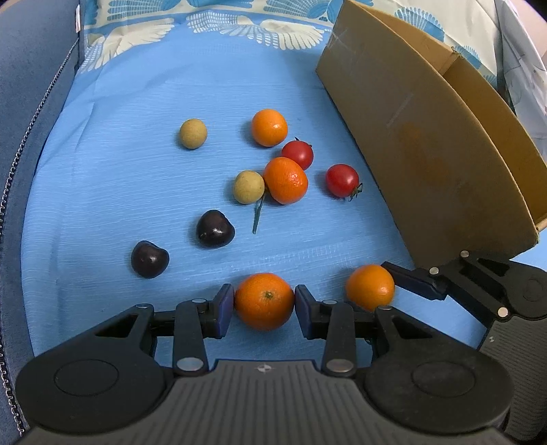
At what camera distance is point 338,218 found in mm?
225

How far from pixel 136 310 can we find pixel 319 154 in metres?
0.229

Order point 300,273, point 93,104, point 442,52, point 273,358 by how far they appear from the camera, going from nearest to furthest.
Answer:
point 273,358 < point 300,273 < point 93,104 < point 442,52

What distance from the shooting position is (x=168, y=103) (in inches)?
9.48

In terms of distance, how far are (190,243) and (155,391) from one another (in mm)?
144

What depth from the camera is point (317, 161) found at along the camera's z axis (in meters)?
0.252

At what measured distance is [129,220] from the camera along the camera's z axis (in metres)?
0.180

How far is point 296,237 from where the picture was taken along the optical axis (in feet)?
0.679

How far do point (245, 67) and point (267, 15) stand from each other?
22.4 centimetres

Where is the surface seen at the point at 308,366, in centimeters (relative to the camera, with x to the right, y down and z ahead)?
(1.1, 3.7, 6.1)

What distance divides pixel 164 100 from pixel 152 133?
5.3 centimetres

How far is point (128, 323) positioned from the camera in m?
0.080

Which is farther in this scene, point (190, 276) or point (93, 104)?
point (93, 104)

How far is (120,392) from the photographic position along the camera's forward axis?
0.144 feet

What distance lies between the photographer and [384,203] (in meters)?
0.247

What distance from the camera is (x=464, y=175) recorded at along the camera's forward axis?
15.2 cm

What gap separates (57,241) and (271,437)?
0.208 meters

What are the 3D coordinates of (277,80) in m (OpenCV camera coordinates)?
(0.015, -0.198, 0.299)

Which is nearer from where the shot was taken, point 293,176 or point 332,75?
point 293,176

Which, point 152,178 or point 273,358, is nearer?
point 273,358

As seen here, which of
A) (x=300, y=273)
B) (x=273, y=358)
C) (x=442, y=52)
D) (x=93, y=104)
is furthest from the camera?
(x=442, y=52)

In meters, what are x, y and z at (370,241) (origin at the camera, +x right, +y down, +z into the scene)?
(0.096, 0.011, 0.222)

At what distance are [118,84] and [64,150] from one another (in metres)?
0.116
